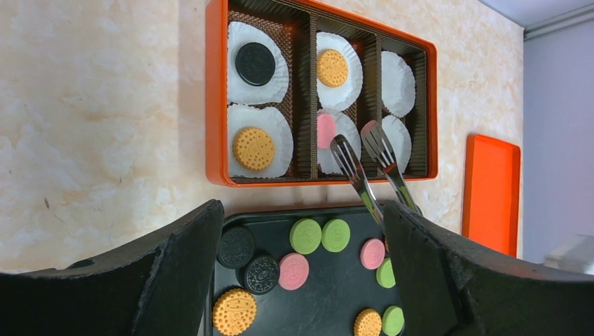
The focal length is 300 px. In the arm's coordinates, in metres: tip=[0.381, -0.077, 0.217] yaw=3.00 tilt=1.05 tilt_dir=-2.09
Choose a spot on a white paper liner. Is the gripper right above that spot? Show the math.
White paper liner: at (244, 94)
Where the gripper would land: (200, 197)
Error right in the image ≈ 0.041 m
Error up in the image ≈ 0.114 m
Image right, in the arm's axes = (cos(yaw), sin(yaw)) = (cos(3.00), sin(3.00)) = (-0.990, 0.141)
Image up, in the arm's axes = (-sin(yaw), cos(yaw)) = (-0.141, -0.990)
Move = error right × image right + error up × image up = 0.041 × (-0.990, 0.141) + 0.114 × (-0.141, -0.990) = (-0.057, -0.107) m
Target = tip + move = (0.381, -0.077) + (-0.057, -0.107) = (0.324, -0.184) m
Length of the move = √((-0.057)² + (-0.107)²) = 0.121 m
Lined up (within 0.02 m)? 0.121 ≥ 0.02, so no
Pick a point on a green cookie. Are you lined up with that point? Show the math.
Green cookie: at (306, 231)
Where the gripper would land: (200, 197)
Error right in the image ≈ 0.129 m
Error up in the image ≈ -0.043 m
Image right, in the arm's axes = (cos(yaw), sin(yaw)) = (cos(3.00), sin(3.00)) = (-0.990, 0.141)
Image up, in the arm's axes = (-sin(yaw), cos(yaw)) = (-0.141, -0.990)
Move = error right × image right + error up × image up = 0.129 × (-0.990, 0.141) + (-0.043) × (-0.141, -0.990) = (-0.122, 0.061) m
Target = tip + move = (0.381, -0.077) + (-0.122, 0.061) = (0.259, -0.016) m
Length of the move = √((-0.122)² + 0.061²) = 0.136 m
Lined up (within 0.02 m)? 0.136 ≥ 0.02, so no
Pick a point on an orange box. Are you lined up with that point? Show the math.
Orange box: at (289, 19)
Where the gripper would land: (200, 197)
Error right in the image ≈ 0.089 m
Error up in the image ≈ 0.206 m
Image right, in the arm's axes = (cos(yaw), sin(yaw)) = (cos(3.00), sin(3.00)) = (-0.990, 0.141)
Image up, in the arm's axes = (-sin(yaw), cos(yaw)) = (-0.141, -0.990)
Move = error right × image right + error up × image up = 0.089 × (-0.990, 0.141) + 0.206 × (-0.141, -0.990) = (-0.117, -0.191) m
Target = tip + move = (0.381, -0.077) + (-0.117, -0.191) = (0.264, -0.268) m
Length of the move = √((-0.117)² + (-0.191)²) = 0.224 m
Lined up (within 0.02 m)? 0.224 ≥ 0.02, so no
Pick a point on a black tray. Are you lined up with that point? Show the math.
Black tray: at (312, 311)
Where the gripper would land: (200, 197)
Error right in the image ≈ 0.149 m
Error up in the image ≈ -0.150 m
Image right, in the arm's axes = (cos(yaw), sin(yaw)) = (cos(3.00), sin(3.00)) = (-0.990, 0.141)
Image up, in the arm's axes = (-sin(yaw), cos(yaw)) = (-0.141, -0.990)
Move = error right × image right + error up × image up = 0.149 × (-0.990, 0.141) + (-0.150) × (-0.141, -0.990) = (-0.126, 0.170) m
Target = tip + move = (0.381, -0.077) + (-0.126, 0.170) = (0.255, 0.093) m
Length of the move = √((-0.126)² + 0.170²) = 0.212 m
Lined up (within 0.02 m)? 0.212 ≥ 0.02, so no
